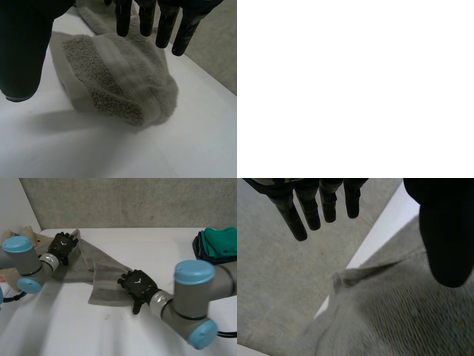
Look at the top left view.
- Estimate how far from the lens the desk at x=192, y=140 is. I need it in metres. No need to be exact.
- 0.21m
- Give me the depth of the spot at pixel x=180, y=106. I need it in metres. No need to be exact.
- 0.27m
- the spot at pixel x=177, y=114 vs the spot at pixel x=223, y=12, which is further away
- the spot at pixel x=223, y=12
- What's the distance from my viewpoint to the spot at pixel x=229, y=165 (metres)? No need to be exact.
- 0.21m
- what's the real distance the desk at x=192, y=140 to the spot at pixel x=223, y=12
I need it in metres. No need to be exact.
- 0.60m
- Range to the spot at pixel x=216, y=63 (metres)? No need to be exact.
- 0.59m
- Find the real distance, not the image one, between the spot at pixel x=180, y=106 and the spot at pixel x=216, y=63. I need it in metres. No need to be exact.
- 0.45m
